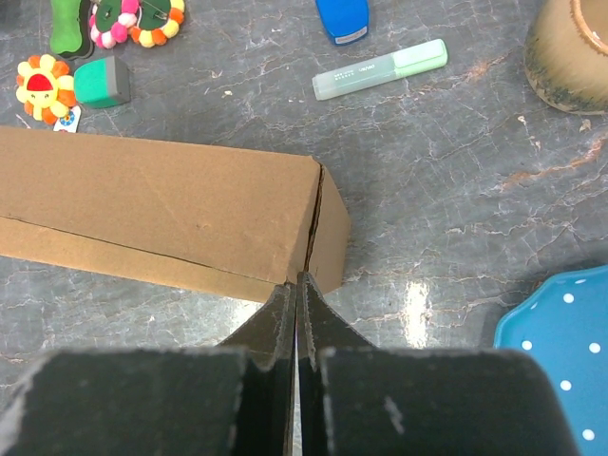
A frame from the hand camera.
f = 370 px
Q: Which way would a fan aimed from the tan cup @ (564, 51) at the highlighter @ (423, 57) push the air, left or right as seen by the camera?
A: Left
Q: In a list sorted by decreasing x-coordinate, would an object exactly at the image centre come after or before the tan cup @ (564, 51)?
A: After
